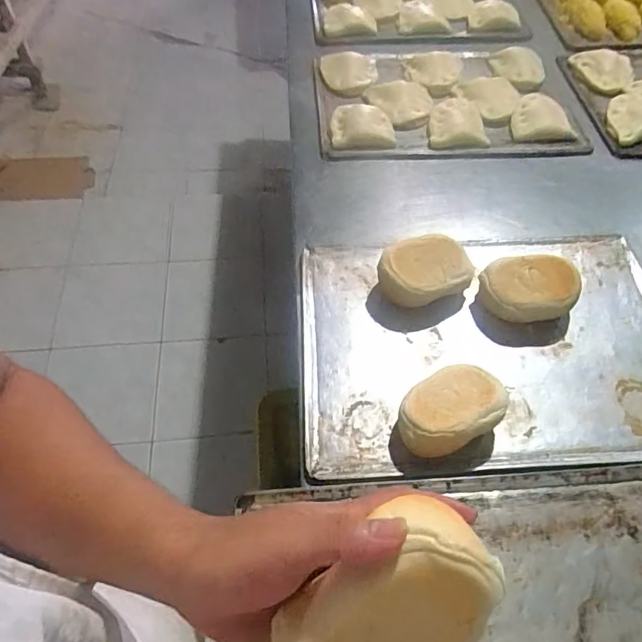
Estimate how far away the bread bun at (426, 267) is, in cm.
62.3
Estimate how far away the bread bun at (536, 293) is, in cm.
61.6
